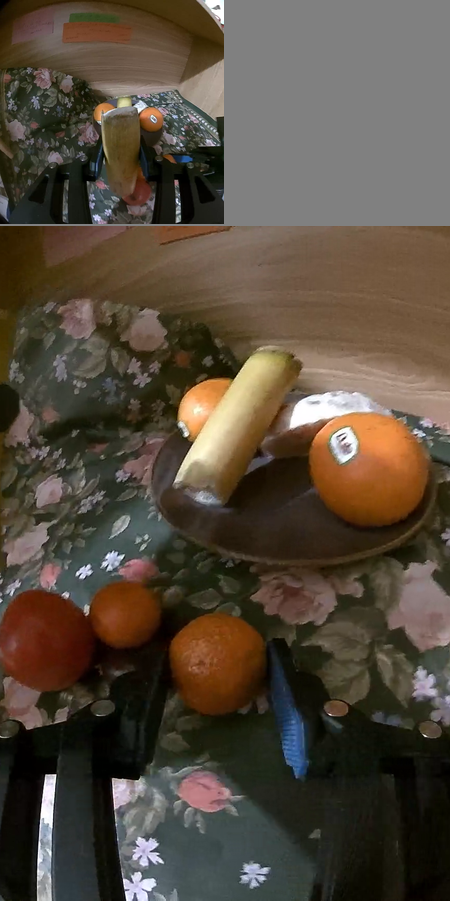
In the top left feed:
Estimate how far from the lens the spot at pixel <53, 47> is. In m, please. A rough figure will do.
About 0.23m
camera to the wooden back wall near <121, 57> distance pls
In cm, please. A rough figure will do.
About 31cm
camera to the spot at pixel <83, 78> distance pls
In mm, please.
About 317mm
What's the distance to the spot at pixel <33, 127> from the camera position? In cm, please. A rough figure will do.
About 19cm
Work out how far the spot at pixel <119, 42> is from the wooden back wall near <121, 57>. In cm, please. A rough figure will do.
About 5cm
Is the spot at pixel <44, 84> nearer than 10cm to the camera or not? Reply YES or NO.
NO
